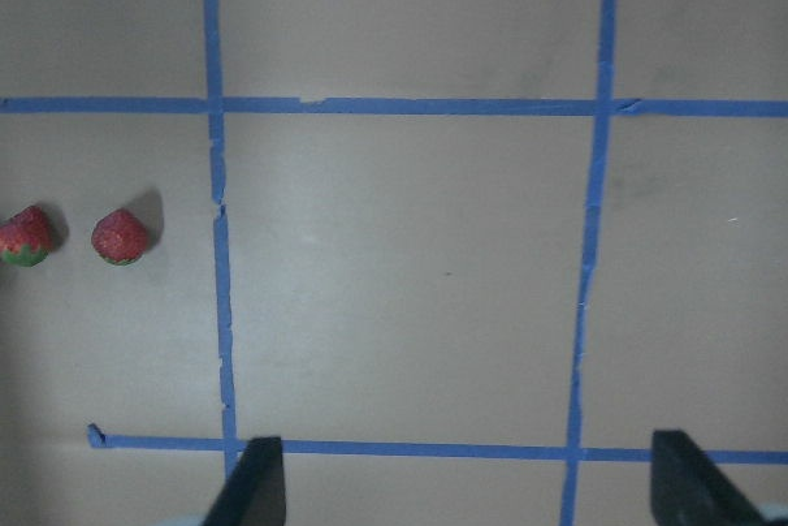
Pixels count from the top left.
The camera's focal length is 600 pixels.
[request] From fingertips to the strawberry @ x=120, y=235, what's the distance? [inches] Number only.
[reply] 11.7
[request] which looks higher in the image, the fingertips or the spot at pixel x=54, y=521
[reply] the fingertips
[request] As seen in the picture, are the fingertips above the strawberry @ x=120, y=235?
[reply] no
